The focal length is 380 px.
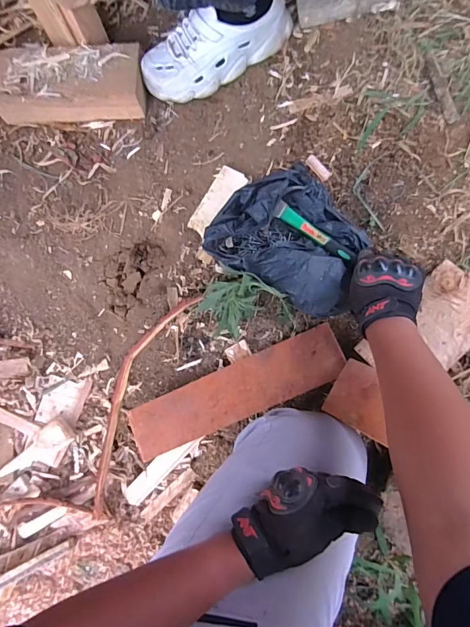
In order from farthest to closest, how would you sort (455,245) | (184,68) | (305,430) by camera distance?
(184,68), (455,245), (305,430)

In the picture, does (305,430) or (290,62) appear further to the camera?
(290,62)

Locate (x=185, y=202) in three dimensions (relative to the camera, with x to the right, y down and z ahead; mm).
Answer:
(-90, -206, 708)

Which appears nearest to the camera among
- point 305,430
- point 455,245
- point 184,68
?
point 305,430

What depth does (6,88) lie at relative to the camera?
2.219 ft

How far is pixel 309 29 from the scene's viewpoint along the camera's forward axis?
2.308 feet

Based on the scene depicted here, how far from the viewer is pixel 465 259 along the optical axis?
1.973 feet

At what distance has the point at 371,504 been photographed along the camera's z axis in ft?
1.388

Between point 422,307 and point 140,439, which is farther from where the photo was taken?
point 140,439

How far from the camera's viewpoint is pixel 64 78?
0.684 metres

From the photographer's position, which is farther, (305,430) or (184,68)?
(184,68)

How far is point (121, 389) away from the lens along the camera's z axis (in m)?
0.738

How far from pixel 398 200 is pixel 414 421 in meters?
0.415

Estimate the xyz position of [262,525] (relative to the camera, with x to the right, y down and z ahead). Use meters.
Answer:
(0.030, 0.228, 0.410)

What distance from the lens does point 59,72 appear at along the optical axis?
0.686 m

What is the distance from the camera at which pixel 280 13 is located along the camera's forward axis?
660 millimetres

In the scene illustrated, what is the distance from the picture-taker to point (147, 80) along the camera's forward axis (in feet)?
2.263

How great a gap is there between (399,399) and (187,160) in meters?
0.555

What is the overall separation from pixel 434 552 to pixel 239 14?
0.770 meters

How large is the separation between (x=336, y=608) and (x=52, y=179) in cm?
82.7

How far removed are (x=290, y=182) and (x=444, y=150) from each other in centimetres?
25.0

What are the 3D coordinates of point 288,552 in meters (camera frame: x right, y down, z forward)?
(0.055, 0.246, 0.390)

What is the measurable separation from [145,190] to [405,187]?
0.459 meters
